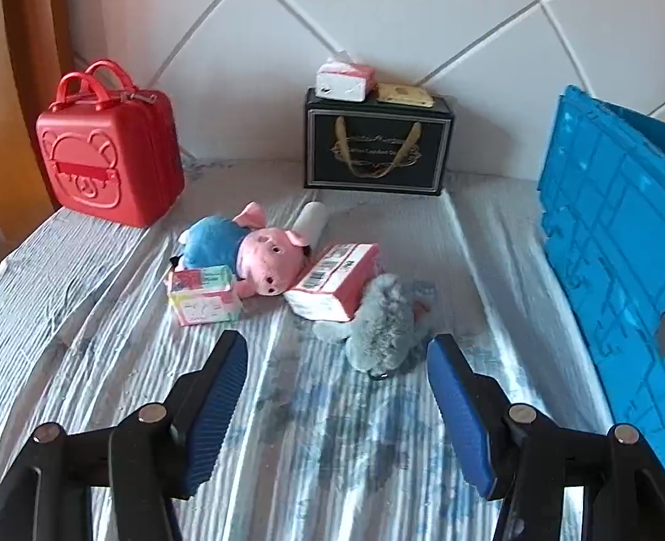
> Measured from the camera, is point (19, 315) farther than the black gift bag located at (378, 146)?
nope
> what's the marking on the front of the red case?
an embossed bear face
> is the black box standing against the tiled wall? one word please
yes
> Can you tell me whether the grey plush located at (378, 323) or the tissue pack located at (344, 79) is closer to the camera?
grey plush
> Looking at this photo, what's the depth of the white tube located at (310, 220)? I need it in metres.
0.606
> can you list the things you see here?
red case, pig plush, grey fluffy plush, small cartons, white cylindrical item, black box with gold handle, small gold item, blue crate, gripper fingers
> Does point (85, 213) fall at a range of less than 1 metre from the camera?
yep
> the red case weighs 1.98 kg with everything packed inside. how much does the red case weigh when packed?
the red case weighs 1.98 kg when packed.
